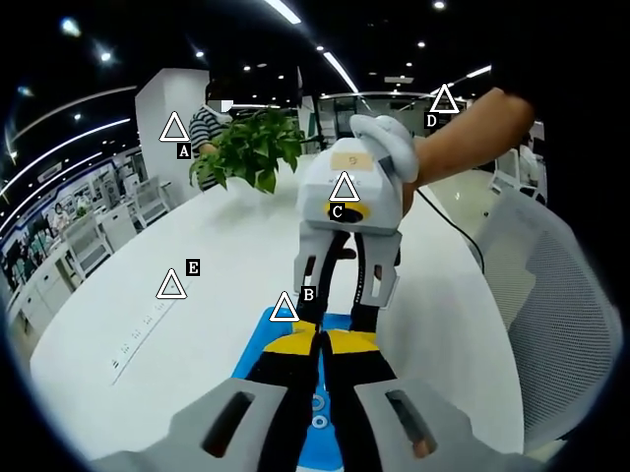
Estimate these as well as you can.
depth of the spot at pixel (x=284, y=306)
30.9 cm
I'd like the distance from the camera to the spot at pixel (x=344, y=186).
11.4 cm
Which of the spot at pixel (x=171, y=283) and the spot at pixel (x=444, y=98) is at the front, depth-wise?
the spot at pixel (x=171, y=283)
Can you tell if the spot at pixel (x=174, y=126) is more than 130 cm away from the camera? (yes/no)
yes
